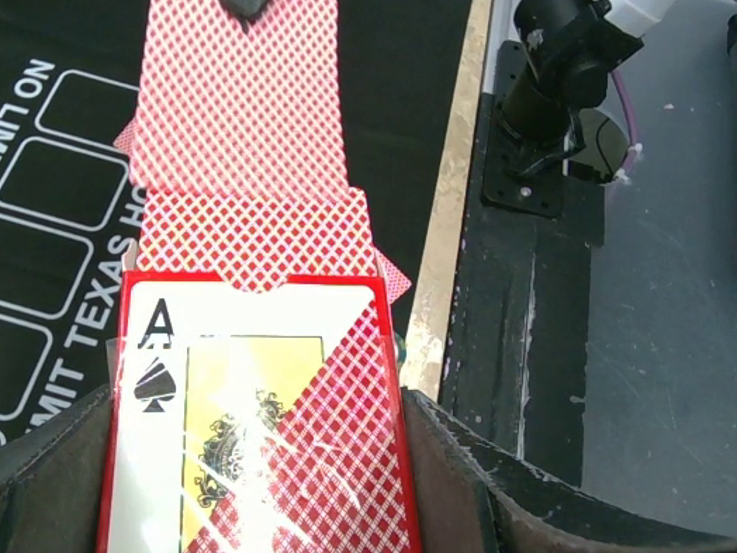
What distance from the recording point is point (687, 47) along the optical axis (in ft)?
2.28

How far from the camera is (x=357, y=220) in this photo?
0.16 meters

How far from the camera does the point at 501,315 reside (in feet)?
1.66

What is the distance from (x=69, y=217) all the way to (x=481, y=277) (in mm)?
340

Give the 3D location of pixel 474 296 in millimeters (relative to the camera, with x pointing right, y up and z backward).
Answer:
(85, -17, -510)

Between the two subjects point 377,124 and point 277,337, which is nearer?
point 277,337

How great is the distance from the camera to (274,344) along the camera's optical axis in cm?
13.5

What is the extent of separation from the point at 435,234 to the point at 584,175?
16.1 cm

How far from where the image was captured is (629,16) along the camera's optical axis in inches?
17.78

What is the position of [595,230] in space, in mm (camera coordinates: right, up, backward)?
(198, 40, -562)

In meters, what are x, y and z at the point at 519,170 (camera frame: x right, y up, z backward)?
(0.131, 0.093, -0.559)

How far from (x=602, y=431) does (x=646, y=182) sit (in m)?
0.25

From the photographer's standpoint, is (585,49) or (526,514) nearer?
(526,514)

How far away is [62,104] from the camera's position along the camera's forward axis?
19.80 inches

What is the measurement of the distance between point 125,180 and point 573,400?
15.68 inches

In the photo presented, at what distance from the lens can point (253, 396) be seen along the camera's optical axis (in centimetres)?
12.7

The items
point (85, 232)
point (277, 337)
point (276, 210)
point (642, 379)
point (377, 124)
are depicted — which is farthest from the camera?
point (377, 124)

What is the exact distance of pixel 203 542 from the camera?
10.9 cm

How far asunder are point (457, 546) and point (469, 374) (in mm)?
389

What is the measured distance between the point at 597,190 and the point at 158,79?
1.596 ft

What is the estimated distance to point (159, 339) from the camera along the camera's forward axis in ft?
0.43

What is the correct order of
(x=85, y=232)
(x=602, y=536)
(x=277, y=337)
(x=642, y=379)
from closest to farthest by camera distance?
(x=602, y=536)
(x=277, y=337)
(x=85, y=232)
(x=642, y=379)

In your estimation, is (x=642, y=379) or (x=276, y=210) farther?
(x=642, y=379)
